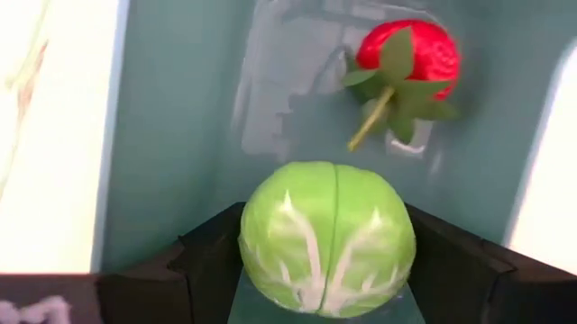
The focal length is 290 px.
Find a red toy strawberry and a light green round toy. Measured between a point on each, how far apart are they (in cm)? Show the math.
Red toy strawberry: at (410, 55), depth ≈ 9.9 cm
Light green round toy: at (326, 236), depth ≈ 7.4 cm
Gap across the image ≈ 6.4 cm
Depth gap = 9.9 − 7.4 = 2.5 cm
Straight-line distance = √(gap across the image² + depth gap²) = √(6.4² + 2.5²) = 6.9 cm
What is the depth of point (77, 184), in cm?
13.2
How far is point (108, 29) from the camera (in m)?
0.122
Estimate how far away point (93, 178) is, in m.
0.130
